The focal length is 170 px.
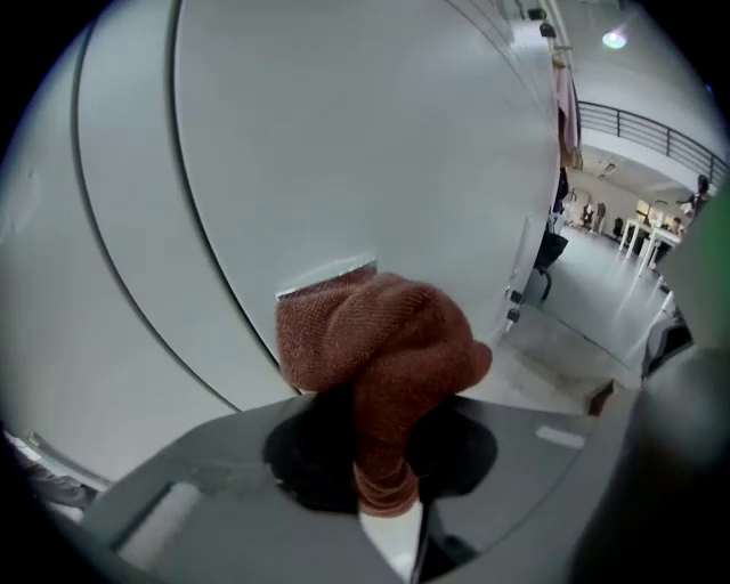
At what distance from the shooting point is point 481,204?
0.338 ft

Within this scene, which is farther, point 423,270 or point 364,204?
point 423,270

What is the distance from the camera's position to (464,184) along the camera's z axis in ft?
0.271

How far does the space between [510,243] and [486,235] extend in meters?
0.102

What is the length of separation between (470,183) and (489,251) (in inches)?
3.52

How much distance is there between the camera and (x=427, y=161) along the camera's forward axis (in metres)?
0.062

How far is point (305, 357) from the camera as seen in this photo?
0.237ft

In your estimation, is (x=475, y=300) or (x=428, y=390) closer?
(x=428, y=390)

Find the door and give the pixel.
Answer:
(343, 149)

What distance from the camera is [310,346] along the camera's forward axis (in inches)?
2.85

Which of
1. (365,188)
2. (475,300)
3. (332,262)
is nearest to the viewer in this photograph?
(365,188)

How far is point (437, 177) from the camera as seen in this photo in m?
0.070

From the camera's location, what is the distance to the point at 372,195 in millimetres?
60

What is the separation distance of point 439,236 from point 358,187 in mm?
56

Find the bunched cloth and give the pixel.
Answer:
(376, 343)

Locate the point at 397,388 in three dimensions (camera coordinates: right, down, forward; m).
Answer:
(0.012, 0.040, 0.068)

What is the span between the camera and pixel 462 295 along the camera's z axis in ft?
0.497

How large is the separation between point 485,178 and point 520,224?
0.528 ft

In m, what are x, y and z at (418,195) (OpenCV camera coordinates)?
(0.023, -0.045, 0.071)
